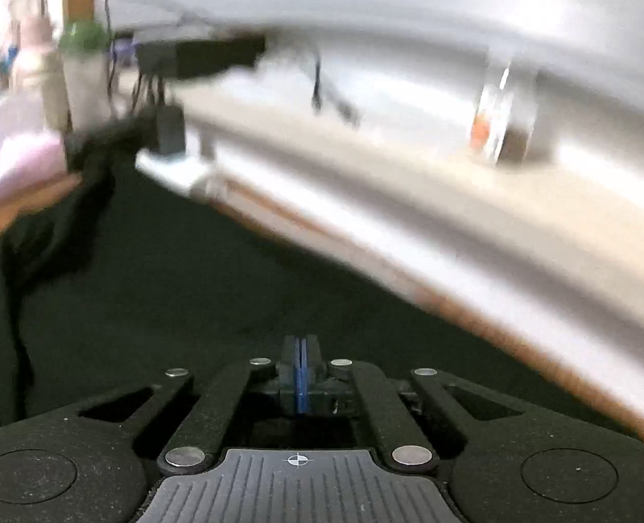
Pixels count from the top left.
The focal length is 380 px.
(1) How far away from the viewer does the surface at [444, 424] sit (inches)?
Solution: 2.7
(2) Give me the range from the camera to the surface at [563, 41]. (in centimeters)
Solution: 19.0
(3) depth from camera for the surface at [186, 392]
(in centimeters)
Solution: 8.0
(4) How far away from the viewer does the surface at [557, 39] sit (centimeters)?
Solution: 19.4
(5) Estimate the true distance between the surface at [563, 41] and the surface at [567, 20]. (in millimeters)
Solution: 18
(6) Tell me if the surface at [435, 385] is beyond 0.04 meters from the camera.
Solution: yes
